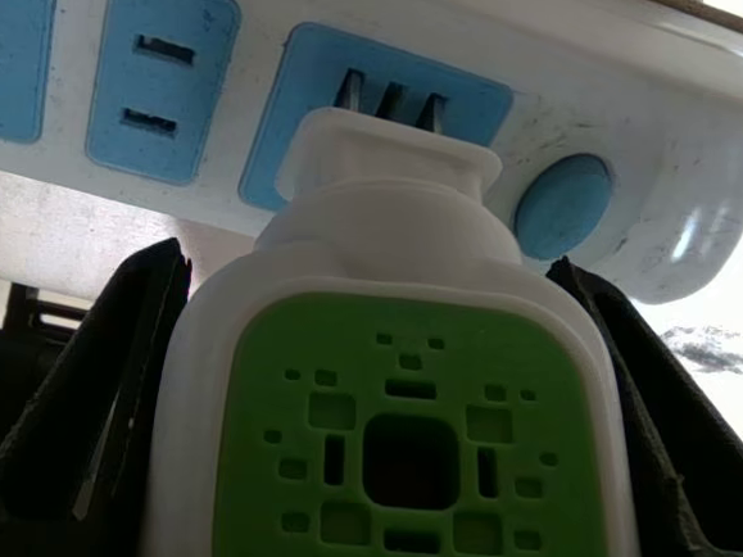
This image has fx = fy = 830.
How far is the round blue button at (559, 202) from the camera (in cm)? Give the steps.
Physical size ~ 1.4 cm
Edges: (538, 177), (587, 235)
Size in the image = sqrt((587 - 538)**2 + (235 - 177)**2) = 76 px
Distance from the camera = focal length * physical size / size in the image = 830 * 1.4 / 76 = 15.3 cm
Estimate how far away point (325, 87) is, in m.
0.135
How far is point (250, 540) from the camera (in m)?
0.074
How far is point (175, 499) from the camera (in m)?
0.078
